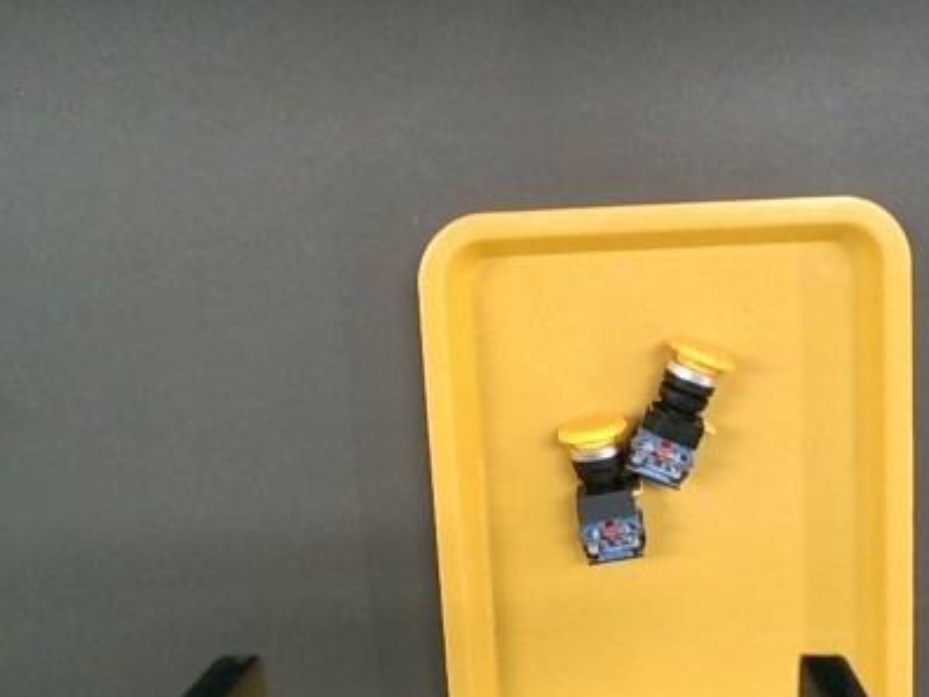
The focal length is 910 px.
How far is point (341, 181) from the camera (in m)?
0.524
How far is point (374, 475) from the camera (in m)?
0.547
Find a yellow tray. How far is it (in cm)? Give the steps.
Pixel: (639, 670)
Edge pixels: (435, 504), (911, 486)
Apparent span = √((911 − 435)² + (504 − 486)²) = 476 px
True span ≈ 26.6 cm
Depth = focal length × true span / apparent span = 910 × 26.6 / 476 = 50.9 cm
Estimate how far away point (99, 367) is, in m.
0.546
